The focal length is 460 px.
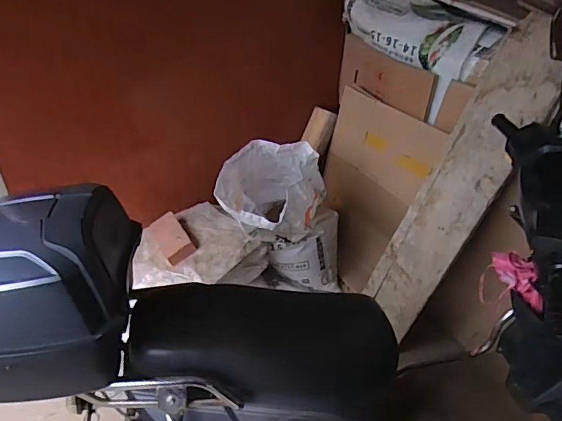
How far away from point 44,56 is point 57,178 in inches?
16.35

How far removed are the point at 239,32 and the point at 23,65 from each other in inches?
50.23

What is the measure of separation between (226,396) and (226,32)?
204.3 cm

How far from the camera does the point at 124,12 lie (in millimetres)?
1941

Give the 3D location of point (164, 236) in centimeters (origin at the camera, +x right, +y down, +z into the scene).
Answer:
(-43.7, 9.7, 174.8)

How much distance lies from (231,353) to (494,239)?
100.3 cm

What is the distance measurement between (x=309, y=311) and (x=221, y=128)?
62.21 inches

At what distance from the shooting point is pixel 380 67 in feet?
5.775

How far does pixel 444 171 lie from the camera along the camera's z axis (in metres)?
1.561

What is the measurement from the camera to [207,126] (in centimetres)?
242.0

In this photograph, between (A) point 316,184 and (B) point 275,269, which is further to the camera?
(B) point 275,269

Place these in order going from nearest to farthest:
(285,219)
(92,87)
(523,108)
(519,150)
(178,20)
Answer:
(519,150)
(523,108)
(285,219)
(92,87)
(178,20)

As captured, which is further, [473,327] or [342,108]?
[342,108]

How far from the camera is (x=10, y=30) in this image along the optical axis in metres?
1.414

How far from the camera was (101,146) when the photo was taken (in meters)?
1.855

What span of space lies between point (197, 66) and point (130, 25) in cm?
44.2

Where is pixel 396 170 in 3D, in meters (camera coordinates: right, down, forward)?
(0.450, -0.155, 1.804)

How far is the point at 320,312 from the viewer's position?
111.8cm

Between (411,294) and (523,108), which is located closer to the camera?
(523,108)

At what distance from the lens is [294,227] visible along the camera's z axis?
5.490ft

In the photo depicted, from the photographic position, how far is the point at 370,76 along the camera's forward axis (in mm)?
1801

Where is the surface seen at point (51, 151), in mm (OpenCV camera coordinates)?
(-804, -207, 1642)

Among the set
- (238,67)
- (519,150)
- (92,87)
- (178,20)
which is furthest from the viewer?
(238,67)
